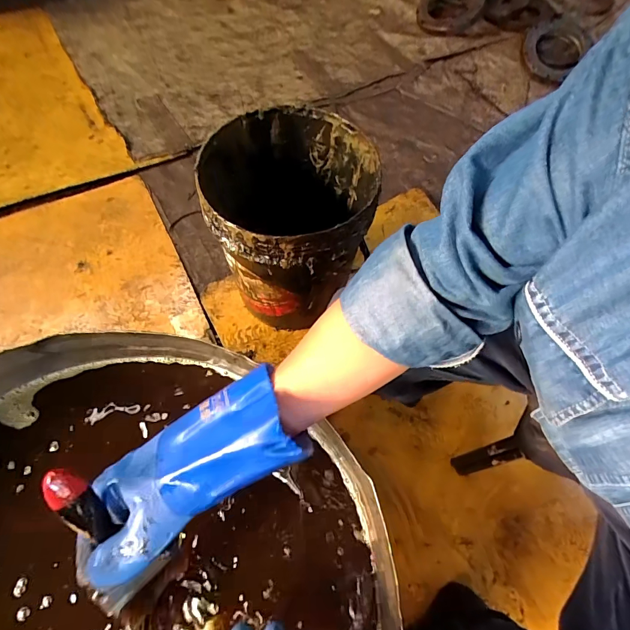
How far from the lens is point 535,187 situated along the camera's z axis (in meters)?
0.214

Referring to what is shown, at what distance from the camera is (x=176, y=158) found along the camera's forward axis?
964 mm

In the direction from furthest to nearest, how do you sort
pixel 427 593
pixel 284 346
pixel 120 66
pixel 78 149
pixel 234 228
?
pixel 120 66, pixel 78 149, pixel 284 346, pixel 427 593, pixel 234 228

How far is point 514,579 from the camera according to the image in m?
0.642

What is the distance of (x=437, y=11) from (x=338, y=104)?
633 mm

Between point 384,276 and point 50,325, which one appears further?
point 50,325

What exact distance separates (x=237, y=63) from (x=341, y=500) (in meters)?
1.092

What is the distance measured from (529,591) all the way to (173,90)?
1.401 m

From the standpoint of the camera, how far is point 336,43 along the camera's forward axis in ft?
3.553

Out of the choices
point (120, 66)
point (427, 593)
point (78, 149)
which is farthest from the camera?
point (120, 66)

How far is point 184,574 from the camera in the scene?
39.1 cm

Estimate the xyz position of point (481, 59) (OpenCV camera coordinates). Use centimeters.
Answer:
(53.0, -81.3, 120.5)

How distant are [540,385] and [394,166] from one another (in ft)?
2.872

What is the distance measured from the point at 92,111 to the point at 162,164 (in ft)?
1.171

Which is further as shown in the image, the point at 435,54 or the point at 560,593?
the point at 435,54

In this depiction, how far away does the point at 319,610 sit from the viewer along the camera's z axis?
38.1cm

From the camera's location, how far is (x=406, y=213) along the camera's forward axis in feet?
3.071

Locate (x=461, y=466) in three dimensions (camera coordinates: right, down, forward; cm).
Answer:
(27.2, 28.0, 70.4)

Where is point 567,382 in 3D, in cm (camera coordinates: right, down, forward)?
(15.8, 4.2, 23.7)

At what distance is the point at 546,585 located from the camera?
0.635 metres

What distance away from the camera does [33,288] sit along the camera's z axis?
88.7 centimetres

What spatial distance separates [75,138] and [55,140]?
58 millimetres

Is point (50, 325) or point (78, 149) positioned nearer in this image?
point (50, 325)
